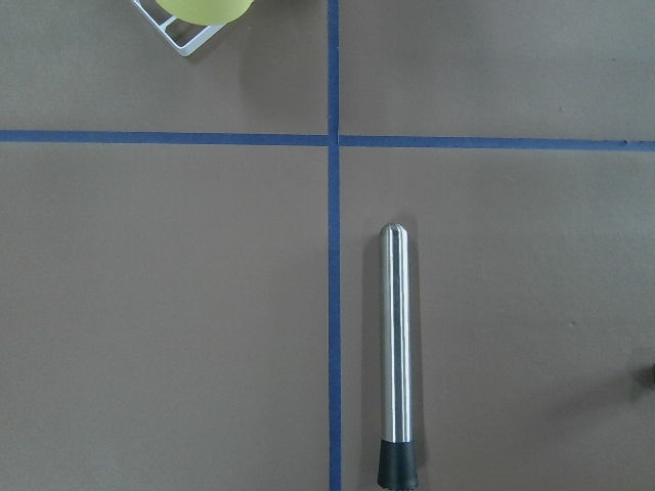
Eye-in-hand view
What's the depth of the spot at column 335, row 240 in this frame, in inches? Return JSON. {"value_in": 15.9}
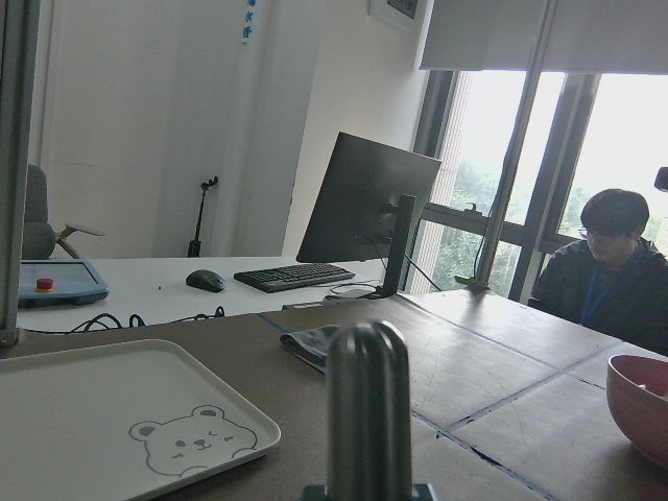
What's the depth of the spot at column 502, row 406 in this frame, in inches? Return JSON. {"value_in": 27.2}
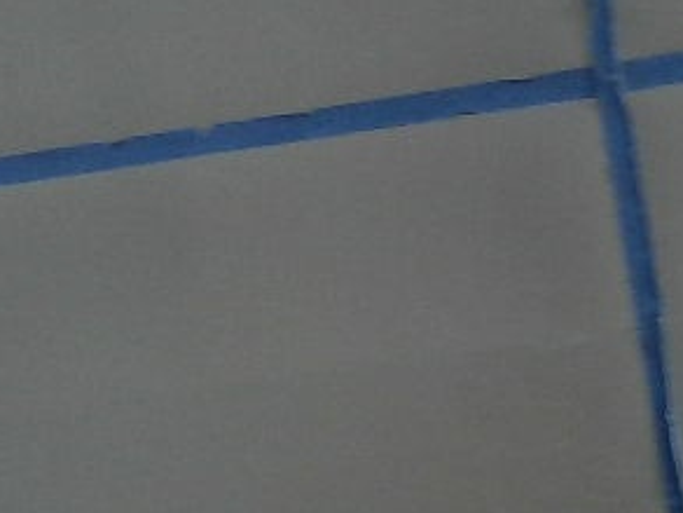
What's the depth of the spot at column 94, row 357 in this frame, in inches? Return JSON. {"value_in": 14.7}
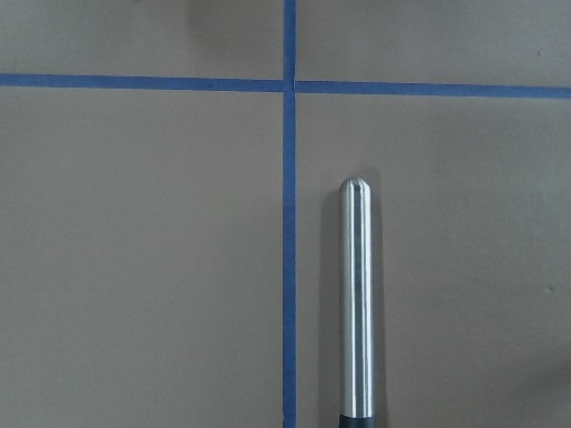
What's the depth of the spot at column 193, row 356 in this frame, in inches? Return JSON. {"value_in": 15.1}
